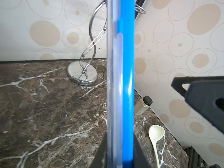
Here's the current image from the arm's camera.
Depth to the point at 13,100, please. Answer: 0.303 meters.
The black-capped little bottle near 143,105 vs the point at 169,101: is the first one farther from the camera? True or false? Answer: False.
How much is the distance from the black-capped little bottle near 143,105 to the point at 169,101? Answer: 0.228 meters.
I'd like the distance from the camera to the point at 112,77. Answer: 0.052 meters.
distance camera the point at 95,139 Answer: 0.320 meters.
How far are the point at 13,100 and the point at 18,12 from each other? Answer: 0.264 meters.
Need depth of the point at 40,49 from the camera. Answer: 0.441 meters.
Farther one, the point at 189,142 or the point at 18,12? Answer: The point at 189,142.
